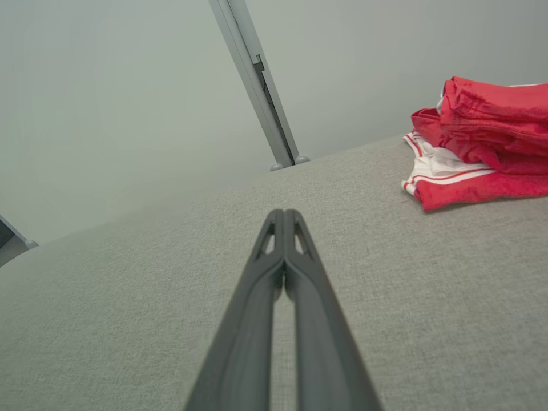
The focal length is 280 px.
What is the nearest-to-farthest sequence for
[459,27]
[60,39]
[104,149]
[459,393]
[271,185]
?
1. [459,393]
2. [271,185]
3. [459,27]
4. [60,39]
5. [104,149]

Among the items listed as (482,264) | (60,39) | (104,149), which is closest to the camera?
(482,264)

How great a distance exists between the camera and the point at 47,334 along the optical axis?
0.306m

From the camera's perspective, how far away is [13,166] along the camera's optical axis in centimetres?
84.6

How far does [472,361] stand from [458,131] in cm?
18.8

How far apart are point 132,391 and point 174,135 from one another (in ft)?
2.072

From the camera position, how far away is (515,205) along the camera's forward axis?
0.707ft

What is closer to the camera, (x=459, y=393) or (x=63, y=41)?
(x=459, y=393)

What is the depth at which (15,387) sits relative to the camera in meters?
0.262

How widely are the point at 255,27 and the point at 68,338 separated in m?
0.610

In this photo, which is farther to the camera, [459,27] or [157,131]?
[157,131]

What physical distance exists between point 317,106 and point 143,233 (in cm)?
46.8

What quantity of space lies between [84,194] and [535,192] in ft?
3.419

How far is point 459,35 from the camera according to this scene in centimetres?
53.8

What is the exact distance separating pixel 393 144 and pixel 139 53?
58.7cm

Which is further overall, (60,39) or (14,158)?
(14,158)

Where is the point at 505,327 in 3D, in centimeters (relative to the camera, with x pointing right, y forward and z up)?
(13.6, 15.4, -7.2)

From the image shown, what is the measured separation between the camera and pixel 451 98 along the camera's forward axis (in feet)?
0.811

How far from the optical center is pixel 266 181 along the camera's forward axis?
0.414 metres

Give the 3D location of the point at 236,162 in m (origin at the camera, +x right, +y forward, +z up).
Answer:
(-0.100, 0.760, 0.119)

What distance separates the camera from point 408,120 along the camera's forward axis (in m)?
0.649

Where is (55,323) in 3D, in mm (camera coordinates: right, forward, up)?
(-244, 316, -132)

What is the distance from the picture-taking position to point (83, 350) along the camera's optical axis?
265mm
